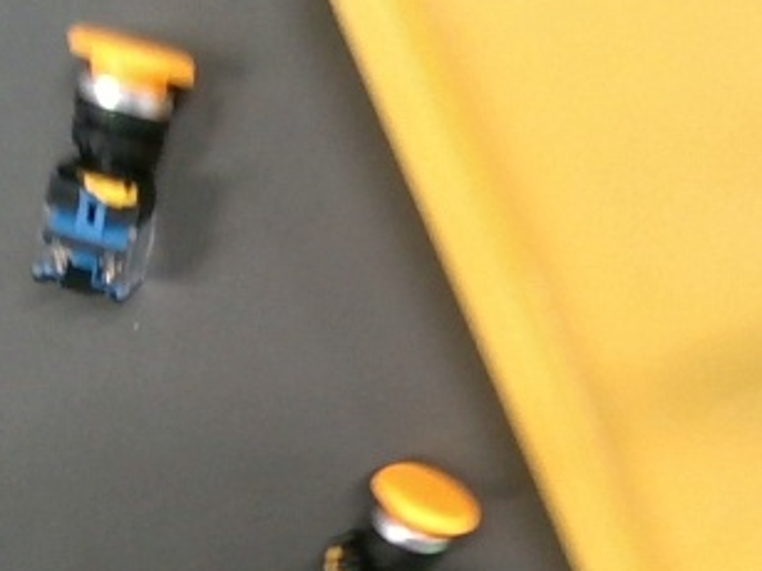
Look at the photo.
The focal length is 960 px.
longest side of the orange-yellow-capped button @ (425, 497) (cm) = 4.1
